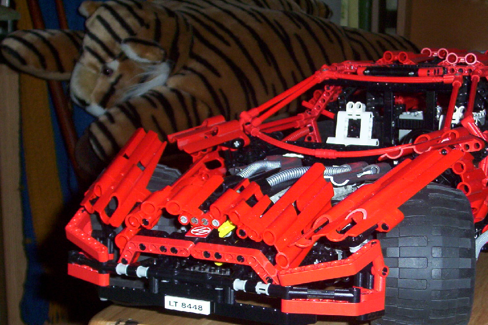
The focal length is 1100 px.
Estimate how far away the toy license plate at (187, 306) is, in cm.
69.1
